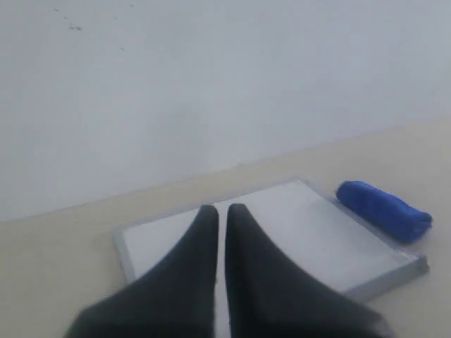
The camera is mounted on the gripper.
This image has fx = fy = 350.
distance between the blue cloth at pixel (384, 210) and the whiteboard at pixel (310, 236) (inches) = 5
